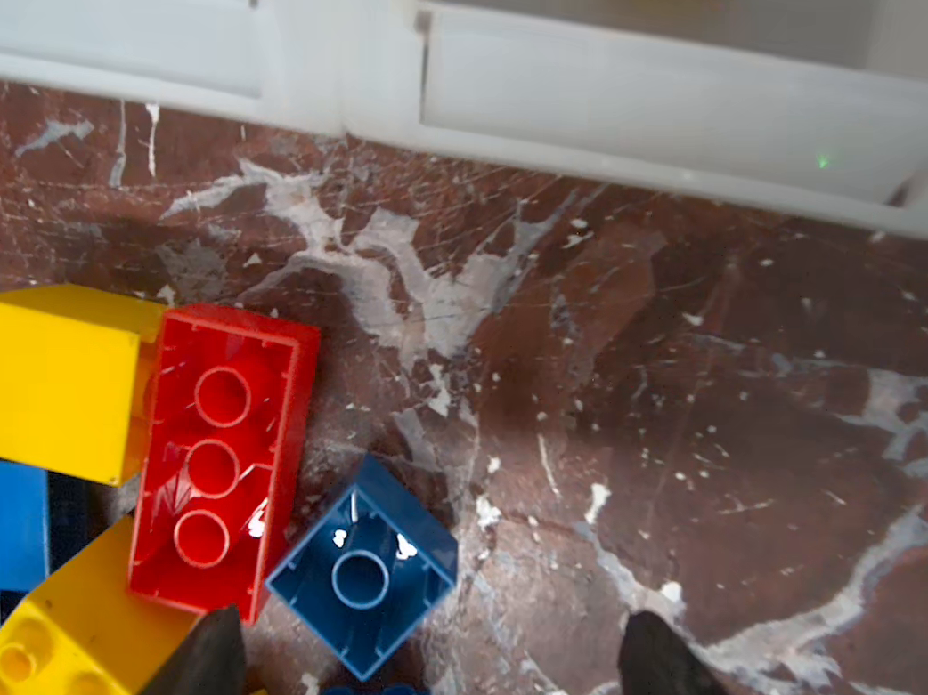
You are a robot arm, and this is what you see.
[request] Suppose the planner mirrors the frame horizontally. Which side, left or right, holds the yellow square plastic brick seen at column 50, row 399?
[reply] right
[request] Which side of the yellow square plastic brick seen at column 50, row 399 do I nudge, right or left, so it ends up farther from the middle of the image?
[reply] right
